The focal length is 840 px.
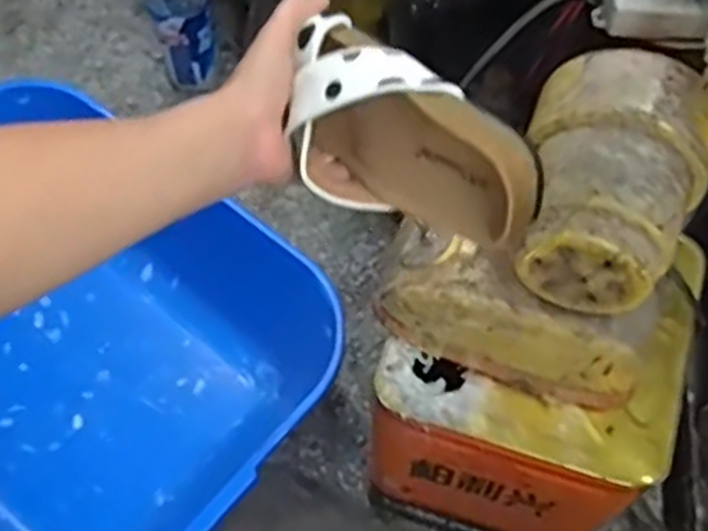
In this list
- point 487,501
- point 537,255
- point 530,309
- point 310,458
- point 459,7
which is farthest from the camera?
point 459,7

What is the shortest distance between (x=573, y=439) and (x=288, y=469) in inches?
16.77

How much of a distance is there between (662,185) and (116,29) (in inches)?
39.87

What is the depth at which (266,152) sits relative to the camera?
19.89 inches

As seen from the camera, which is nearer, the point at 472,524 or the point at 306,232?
the point at 472,524

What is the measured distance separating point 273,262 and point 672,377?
0.539 meters

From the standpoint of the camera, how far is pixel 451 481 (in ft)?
2.548

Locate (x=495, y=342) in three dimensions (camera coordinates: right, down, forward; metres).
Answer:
(0.109, 0.060, 0.642)

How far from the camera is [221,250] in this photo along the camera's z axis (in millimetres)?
1096

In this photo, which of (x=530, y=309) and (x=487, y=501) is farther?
(x=487, y=501)

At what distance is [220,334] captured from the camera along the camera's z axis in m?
1.062

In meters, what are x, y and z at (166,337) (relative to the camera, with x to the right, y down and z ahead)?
(-0.242, 0.093, 1.069)

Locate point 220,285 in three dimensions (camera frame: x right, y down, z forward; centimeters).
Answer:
(-17.4, 2.7, 108.4)

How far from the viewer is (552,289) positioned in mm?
589

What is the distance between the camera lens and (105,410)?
1.021 meters

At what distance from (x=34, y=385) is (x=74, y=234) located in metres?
0.722

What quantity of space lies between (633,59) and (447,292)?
20.7 centimetres

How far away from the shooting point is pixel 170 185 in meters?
0.440

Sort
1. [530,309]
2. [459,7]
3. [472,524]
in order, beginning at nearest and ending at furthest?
[530,309] → [472,524] → [459,7]

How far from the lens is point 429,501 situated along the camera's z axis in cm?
85.3

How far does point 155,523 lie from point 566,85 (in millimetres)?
677

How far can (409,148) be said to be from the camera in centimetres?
51.6

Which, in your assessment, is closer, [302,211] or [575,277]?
[575,277]
